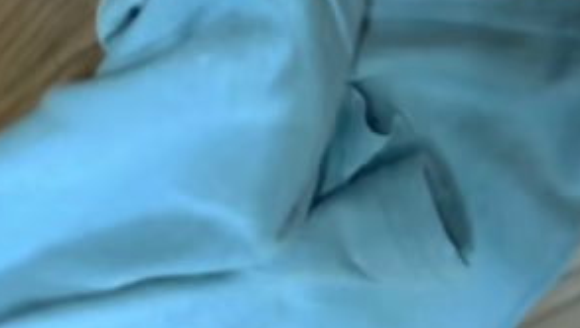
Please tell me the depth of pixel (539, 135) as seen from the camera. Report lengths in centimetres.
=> Somewhere near 20.3 centimetres.
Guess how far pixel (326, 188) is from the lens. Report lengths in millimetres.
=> Pixel (326, 188) sits about 216 millimetres away.
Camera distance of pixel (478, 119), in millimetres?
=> The depth is 204 millimetres.
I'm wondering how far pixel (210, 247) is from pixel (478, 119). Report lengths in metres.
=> Roughly 0.094 metres in a straight line.
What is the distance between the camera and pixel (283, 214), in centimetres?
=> It's 20.5 centimetres away.
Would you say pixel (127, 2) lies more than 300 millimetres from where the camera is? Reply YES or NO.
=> NO
